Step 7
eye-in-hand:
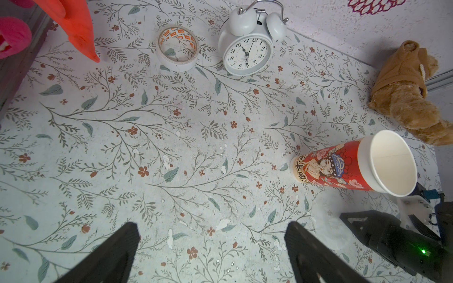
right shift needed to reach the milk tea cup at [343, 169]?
Yes
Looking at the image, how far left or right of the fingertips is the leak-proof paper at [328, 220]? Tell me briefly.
It comes to 10.1 inches right.
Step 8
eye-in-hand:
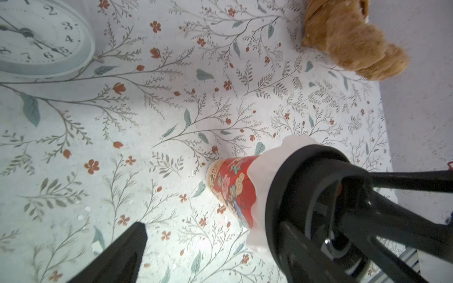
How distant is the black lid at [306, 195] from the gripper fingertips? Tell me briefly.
Close to 2.2 inches.
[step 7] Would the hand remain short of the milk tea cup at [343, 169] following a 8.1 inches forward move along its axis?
No
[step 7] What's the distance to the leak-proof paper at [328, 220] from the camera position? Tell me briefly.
Looks like 14.1 inches.
